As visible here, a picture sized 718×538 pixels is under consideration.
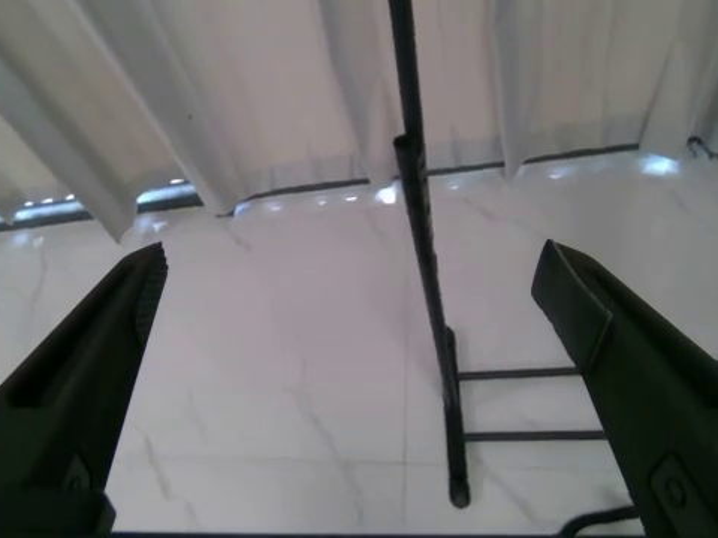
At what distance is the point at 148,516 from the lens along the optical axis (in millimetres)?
1070

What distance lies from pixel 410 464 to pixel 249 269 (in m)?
0.741

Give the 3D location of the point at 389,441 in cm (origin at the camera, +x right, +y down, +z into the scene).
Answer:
(6.6, 38.6, 109.3)

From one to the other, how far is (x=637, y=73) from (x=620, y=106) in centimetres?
9.8

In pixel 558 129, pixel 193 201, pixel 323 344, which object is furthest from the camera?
pixel 193 201

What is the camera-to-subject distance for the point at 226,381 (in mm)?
1254

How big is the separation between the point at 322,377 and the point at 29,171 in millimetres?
1305

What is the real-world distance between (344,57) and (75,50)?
2.318ft

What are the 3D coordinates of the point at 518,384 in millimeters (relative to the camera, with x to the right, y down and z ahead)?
(353, 260, 1123)

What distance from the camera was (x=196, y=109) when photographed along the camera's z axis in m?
1.383

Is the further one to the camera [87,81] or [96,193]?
[96,193]

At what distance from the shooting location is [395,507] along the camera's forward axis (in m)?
1.009

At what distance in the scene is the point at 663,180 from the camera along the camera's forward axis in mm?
1403

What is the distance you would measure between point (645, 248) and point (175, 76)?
1309 mm

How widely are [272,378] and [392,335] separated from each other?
32.8cm

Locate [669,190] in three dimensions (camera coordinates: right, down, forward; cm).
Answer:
(82.5, -21.0, 137.5)

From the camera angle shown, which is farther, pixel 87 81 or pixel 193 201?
pixel 193 201

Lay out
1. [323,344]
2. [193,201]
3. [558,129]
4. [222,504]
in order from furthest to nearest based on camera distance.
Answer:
[193,201]
[558,129]
[323,344]
[222,504]

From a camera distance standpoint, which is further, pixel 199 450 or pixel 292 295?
pixel 292 295

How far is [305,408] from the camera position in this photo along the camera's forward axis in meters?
1.174

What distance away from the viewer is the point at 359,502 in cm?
102.4

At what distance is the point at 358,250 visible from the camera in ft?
4.741

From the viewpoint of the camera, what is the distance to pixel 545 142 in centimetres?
148.9
